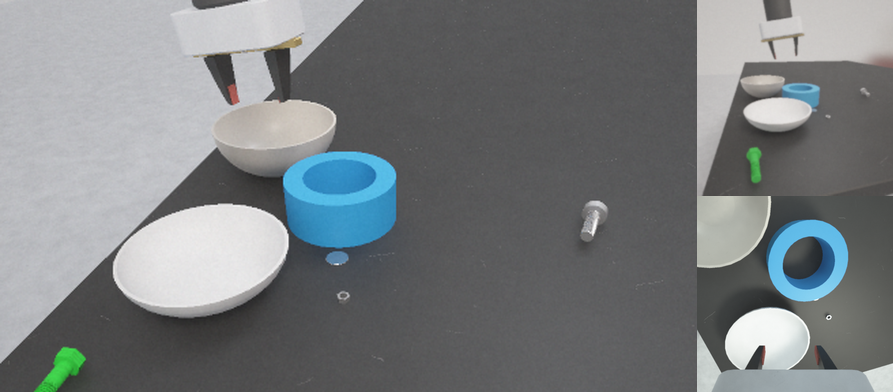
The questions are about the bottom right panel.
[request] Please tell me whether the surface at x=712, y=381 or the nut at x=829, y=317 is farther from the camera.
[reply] The surface at x=712, y=381
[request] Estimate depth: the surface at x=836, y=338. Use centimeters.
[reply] 36.7 centimeters
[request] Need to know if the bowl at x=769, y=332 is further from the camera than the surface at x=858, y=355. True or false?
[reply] False
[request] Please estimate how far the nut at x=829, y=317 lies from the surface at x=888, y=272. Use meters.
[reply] 0.140 meters
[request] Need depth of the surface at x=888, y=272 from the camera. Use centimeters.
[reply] 32.5 centimeters
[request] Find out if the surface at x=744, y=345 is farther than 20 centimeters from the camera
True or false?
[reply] True
